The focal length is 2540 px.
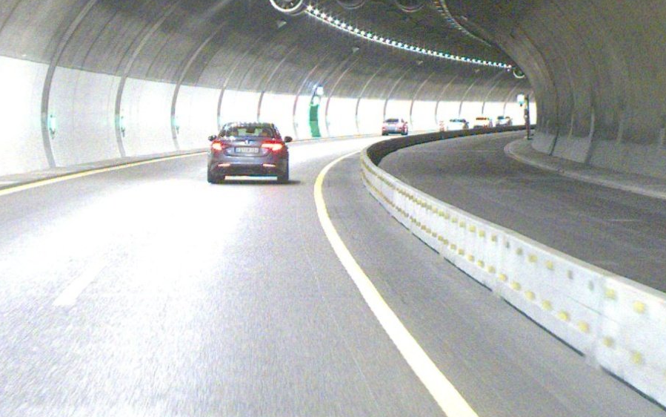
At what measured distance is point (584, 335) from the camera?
17.0 meters

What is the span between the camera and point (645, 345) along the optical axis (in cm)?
1459

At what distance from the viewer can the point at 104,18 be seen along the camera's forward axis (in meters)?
75.4

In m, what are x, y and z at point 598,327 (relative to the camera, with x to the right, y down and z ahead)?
(1.66, 0.73, 15.93)

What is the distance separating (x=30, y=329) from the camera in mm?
17696

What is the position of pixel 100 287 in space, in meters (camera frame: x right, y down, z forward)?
(-2.04, 0.69, 22.20)

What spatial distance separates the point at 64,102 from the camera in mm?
73271

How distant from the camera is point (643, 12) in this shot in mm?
67421

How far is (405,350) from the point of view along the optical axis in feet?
53.7

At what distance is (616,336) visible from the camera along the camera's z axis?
15.5 metres

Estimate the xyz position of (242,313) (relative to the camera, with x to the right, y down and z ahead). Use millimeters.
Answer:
(-689, 797, 19396)

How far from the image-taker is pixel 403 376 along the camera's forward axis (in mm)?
14847
